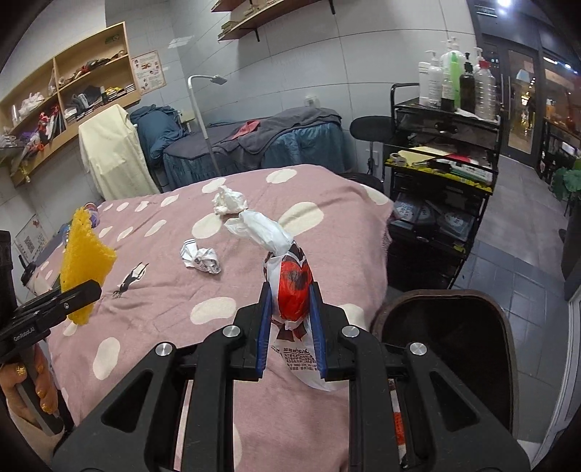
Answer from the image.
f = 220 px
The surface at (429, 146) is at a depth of 54.3cm.
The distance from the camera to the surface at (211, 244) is 38.0cm.
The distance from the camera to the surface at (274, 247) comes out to 12.6cm.
